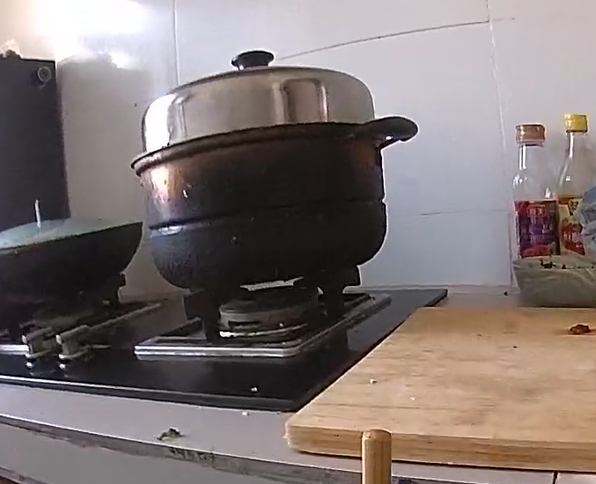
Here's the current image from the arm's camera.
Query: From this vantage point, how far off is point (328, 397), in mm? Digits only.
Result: 343
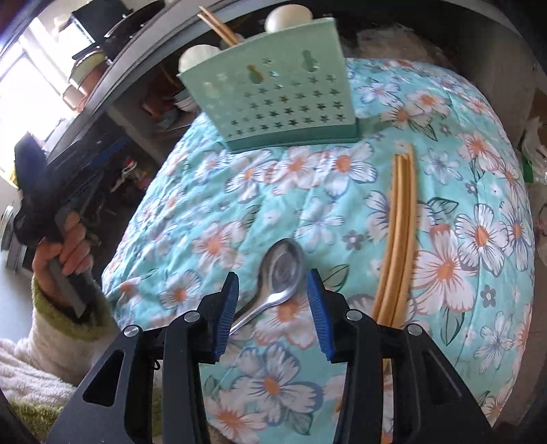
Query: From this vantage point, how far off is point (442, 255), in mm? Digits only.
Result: 126
